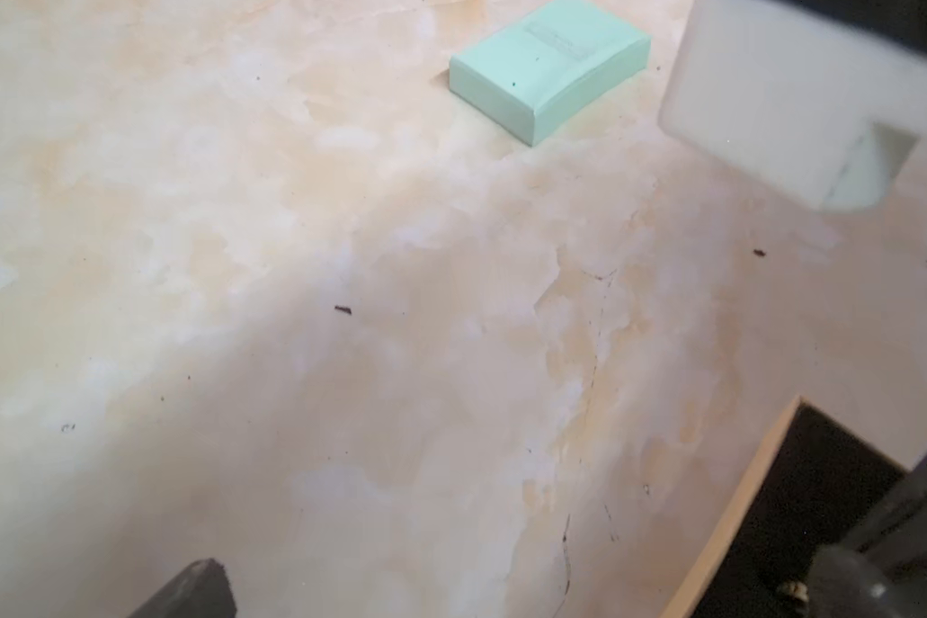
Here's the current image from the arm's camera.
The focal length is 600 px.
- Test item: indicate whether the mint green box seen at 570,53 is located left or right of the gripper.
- I'm going with right.
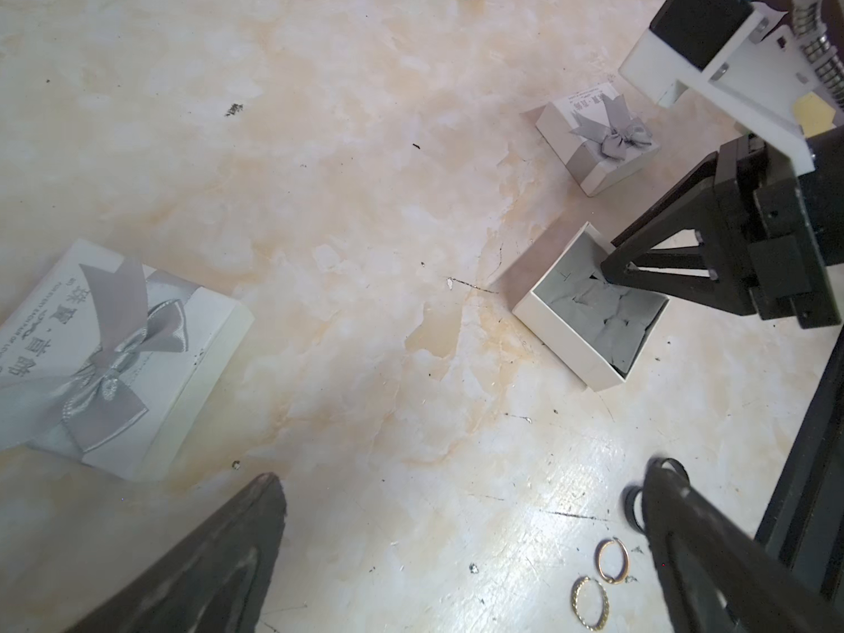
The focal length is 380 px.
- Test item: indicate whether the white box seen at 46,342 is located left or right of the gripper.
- I'm going with left.
